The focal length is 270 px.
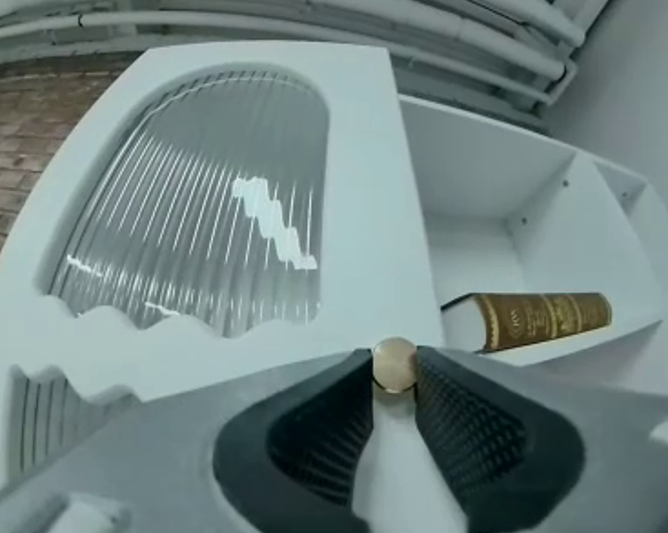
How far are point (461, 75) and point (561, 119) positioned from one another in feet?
1.77

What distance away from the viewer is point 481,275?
489mm

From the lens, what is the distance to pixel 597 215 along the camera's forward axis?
325mm

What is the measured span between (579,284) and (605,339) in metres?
0.24

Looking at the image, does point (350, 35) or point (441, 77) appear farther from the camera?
point (441, 77)

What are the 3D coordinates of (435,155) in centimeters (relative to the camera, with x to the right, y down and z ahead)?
(15.6, -17.3, 38.5)

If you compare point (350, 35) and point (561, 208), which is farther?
point (350, 35)

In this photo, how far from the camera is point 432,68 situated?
883mm

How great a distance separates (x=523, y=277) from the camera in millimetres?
498

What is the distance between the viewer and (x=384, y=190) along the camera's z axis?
168 mm

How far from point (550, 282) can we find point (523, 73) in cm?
92.9

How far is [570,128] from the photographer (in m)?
0.83

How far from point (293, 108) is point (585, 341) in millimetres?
336

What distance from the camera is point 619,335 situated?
0.20m

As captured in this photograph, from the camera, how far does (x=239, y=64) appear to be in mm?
214

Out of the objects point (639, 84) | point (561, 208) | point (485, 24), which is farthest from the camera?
point (485, 24)

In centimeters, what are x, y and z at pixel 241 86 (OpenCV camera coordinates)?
(-9.0, -15.5, 21.6)
